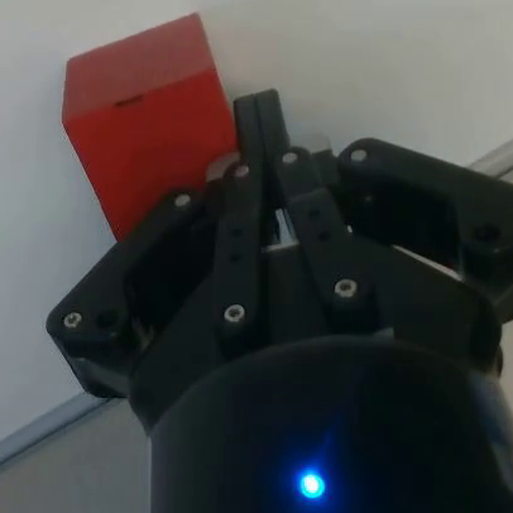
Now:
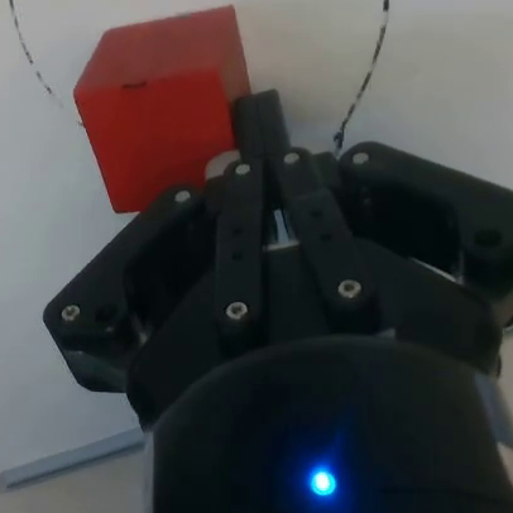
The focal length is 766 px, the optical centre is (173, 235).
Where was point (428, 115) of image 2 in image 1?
out of view
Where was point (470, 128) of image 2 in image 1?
[22, 209]
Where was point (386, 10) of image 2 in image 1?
out of view
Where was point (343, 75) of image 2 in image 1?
out of view
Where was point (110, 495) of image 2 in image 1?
out of view
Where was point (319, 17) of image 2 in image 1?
out of view
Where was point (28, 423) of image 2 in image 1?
out of view
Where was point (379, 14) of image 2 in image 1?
out of view
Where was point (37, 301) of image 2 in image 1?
out of view
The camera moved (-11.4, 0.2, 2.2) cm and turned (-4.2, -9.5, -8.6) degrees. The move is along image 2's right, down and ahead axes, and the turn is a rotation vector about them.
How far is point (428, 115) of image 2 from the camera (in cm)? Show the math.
Match in image 1: out of view, so can't triangulate
Estimated depth: about 28.2 cm
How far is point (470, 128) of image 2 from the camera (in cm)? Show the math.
Match in image 1: (22, 209)
Lens distortion: small
With the camera's turn undone = (22, 209) rotated by (4.2, 9.5, 8.6) degrees = (160, 141)
Disparity in x = 160 - 470 = -310 px
Pixels from centre = 160 - 173 = -13 px
Depth = (focal length * move right - pixels from centre * move ahead) / disparity = (766 * (-11.4) - (-13) * 2.2) / (-310) = (-8732.4 - (-28.6)) / (-310) = -8703.8 / (-310) = 28.1 cm
